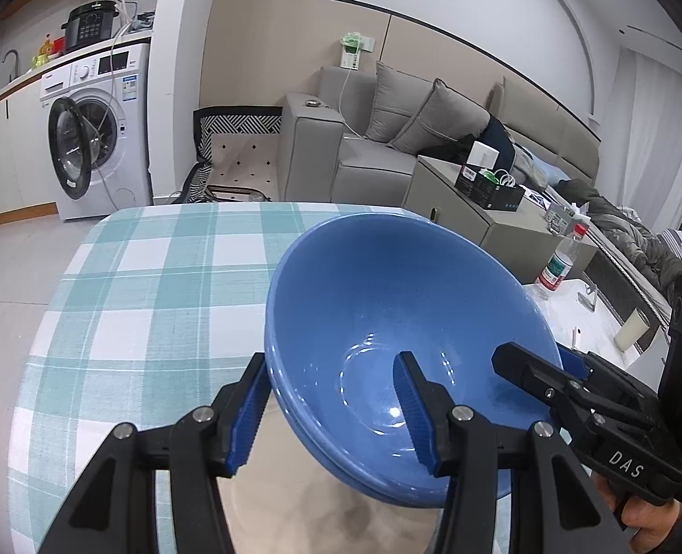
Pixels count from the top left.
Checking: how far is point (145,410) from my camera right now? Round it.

0.20 meters.

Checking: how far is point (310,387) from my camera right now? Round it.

0.14 meters.

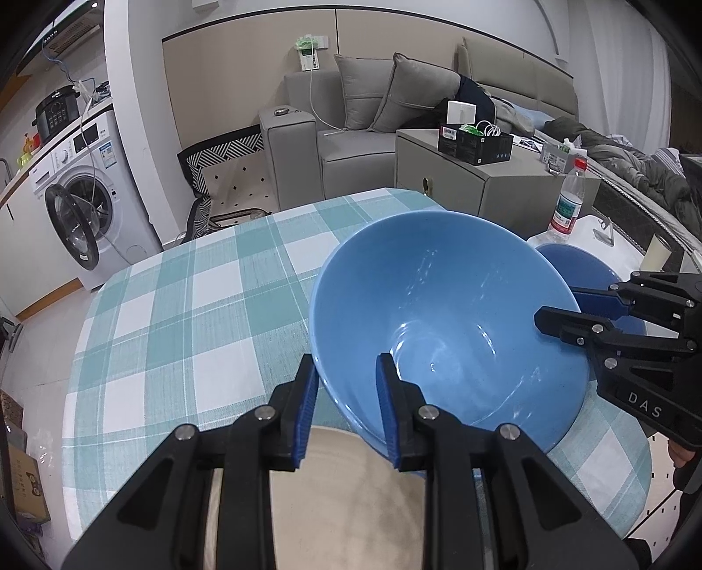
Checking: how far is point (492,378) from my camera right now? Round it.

0.17 meters.

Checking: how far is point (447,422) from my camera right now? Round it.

0.07 meters.

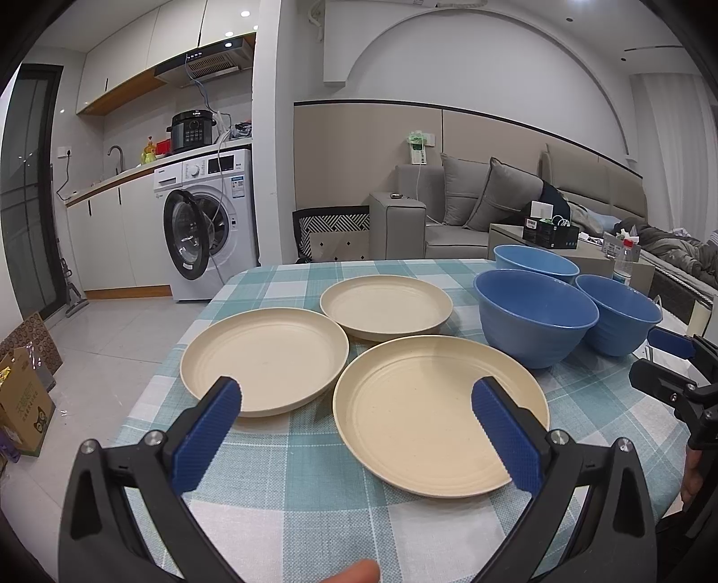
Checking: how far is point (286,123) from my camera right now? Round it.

1.39 meters.

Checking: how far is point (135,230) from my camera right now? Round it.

1.36 meters.

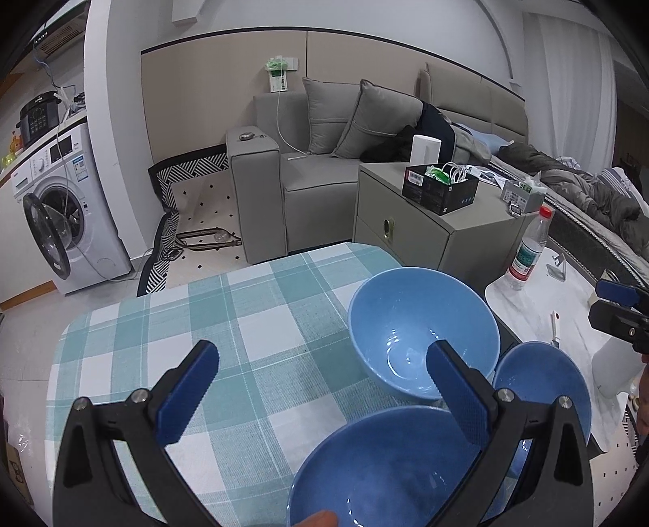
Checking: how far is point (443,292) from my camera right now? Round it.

0.29 meters.

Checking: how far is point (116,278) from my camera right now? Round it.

1.03 meters.

